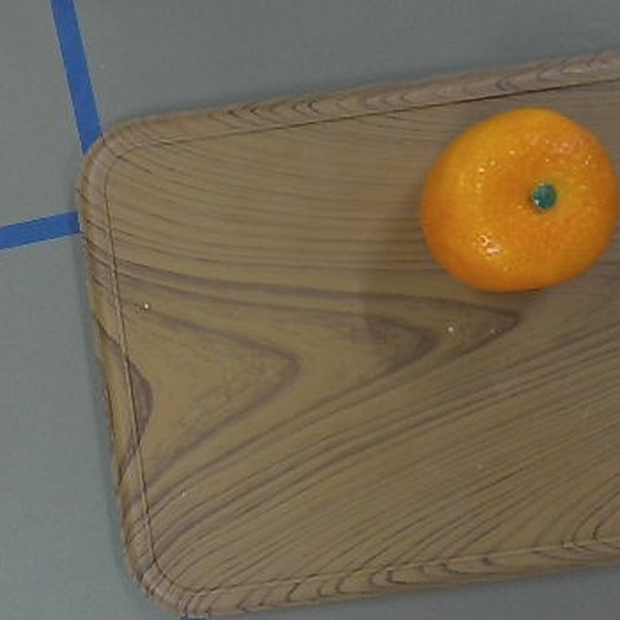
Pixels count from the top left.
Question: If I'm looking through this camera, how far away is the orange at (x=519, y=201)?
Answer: The orange at (x=519, y=201) lies at roughly 30.6 cm from the camera.

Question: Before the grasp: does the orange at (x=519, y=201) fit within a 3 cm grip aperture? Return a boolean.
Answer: False

